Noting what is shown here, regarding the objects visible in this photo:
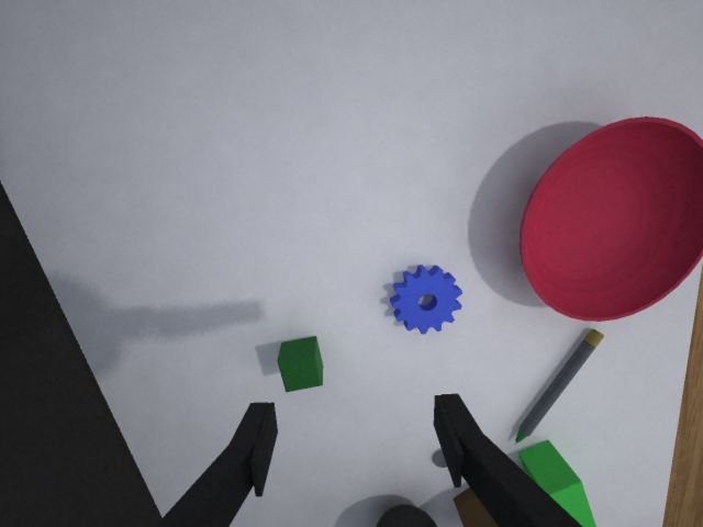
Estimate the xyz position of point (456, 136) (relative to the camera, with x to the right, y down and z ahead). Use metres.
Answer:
(0.074, -0.090, 0.235)

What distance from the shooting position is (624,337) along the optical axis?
0.965ft

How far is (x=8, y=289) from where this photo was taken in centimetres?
38.0

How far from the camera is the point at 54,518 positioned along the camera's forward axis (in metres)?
0.383

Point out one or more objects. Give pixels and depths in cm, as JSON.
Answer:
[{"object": "bowl", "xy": [616, 220], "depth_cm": 25.7}, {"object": "gear", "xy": [431, 310], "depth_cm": 26.0}, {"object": "cube", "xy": [300, 363], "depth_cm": 24.6}, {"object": "block", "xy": [557, 480], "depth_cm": 28.8}, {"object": "coin", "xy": [438, 459], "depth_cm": 31.7}, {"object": "pen", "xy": [559, 383], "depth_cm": 29.3}]

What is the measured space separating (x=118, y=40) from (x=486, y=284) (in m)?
0.303

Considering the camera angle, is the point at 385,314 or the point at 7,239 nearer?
the point at 385,314

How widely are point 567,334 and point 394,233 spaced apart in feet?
0.591

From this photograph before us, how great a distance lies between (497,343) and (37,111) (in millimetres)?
373

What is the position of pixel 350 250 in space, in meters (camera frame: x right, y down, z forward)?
(0.000, -0.010, 0.253)

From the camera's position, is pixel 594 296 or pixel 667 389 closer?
pixel 594 296

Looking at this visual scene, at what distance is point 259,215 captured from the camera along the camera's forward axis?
0.241 m

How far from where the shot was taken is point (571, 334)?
28.9 centimetres

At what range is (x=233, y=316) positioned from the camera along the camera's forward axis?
0.262 metres

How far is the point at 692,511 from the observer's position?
5.571 ft

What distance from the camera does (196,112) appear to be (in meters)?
0.219

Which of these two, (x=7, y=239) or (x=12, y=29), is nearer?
(x=12, y=29)

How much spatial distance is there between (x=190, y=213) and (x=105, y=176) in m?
0.058
